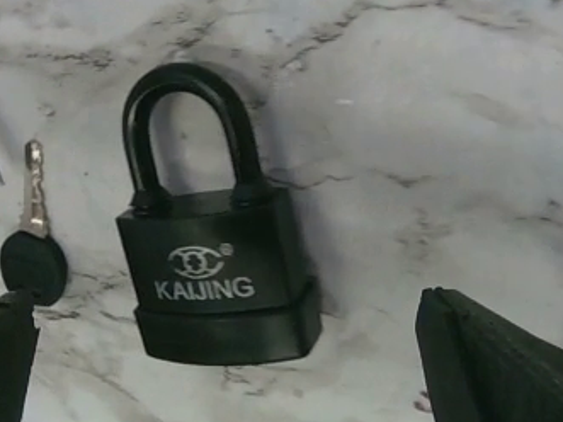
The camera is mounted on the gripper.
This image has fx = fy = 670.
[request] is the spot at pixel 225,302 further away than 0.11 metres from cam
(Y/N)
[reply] Y
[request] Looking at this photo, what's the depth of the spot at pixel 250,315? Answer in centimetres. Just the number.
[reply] 19.2
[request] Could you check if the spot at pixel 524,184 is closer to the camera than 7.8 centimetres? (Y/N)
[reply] N
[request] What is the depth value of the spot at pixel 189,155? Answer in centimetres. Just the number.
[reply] 20.8
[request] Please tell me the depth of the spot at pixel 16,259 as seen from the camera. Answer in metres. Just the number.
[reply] 0.241
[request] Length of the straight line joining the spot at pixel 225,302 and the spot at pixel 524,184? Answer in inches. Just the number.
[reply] 3.5
